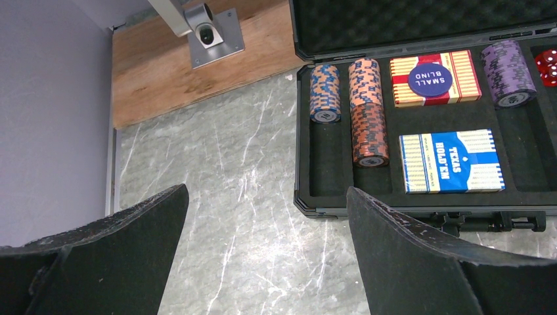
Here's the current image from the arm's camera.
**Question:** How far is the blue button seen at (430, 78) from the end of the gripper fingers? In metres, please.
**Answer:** That's about 0.282 m.

